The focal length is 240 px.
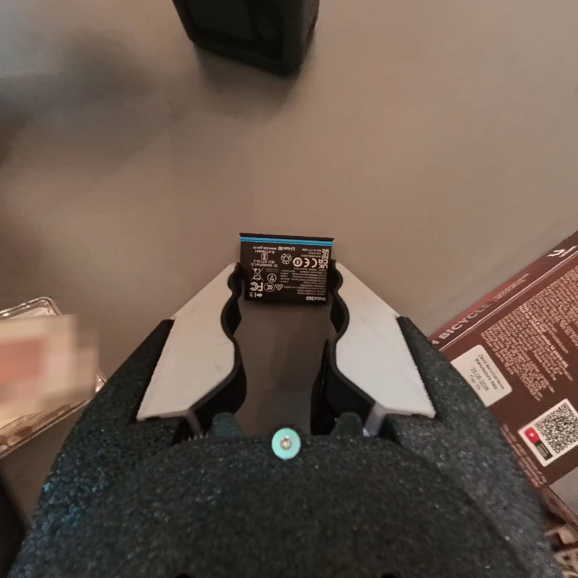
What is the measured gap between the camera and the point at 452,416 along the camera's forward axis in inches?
2.37

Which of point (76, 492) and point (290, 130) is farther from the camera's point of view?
point (290, 130)

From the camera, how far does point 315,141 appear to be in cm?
15.5

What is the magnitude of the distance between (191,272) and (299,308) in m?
0.074

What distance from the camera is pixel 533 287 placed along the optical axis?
13.2 cm

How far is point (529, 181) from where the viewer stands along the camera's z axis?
15.1 cm

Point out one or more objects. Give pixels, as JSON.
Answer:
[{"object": "clear plastic bag", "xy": [31, 309]}]

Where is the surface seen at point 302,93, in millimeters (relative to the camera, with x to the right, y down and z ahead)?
(9, -125, 155)

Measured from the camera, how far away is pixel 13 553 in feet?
0.508

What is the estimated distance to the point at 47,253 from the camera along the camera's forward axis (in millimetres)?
159

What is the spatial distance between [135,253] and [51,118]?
10.5cm

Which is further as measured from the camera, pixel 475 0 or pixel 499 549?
pixel 475 0

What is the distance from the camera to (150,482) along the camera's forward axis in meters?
0.046

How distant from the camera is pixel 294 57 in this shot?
0.143 meters

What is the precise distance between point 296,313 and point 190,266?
7.5cm

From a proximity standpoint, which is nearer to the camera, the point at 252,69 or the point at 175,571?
the point at 175,571

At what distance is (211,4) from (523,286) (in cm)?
22.7

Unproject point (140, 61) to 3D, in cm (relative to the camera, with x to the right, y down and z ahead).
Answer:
(-9.6, -14.8, 15.7)
